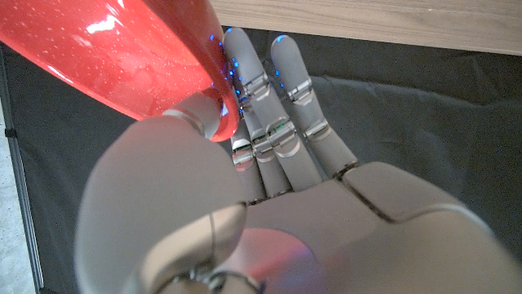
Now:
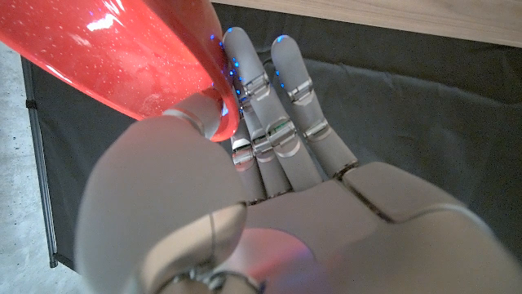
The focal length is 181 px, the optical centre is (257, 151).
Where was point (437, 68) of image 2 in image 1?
[415, 75]
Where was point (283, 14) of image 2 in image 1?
[266, 31]
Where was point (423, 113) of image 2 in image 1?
[406, 119]
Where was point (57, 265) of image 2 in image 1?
out of view
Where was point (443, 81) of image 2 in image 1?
[421, 87]
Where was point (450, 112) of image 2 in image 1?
[431, 116]
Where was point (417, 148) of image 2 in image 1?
[403, 152]
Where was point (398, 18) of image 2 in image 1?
[375, 31]
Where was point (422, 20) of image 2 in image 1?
[398, 33]
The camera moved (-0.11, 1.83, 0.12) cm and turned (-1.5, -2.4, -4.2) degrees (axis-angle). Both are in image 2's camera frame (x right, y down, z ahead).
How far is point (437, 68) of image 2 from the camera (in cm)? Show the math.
Match in image 1: (415, 75)
Lens distortion: small, but non-square pixels can throw off triangulation
Depth by eye: about 31.1 cm
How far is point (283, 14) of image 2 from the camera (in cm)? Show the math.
Match in image 1: (266, 31)
Lens distortion: small, but non-square pixels can throw off triangulation
Depth by eye: about 35.3 cm
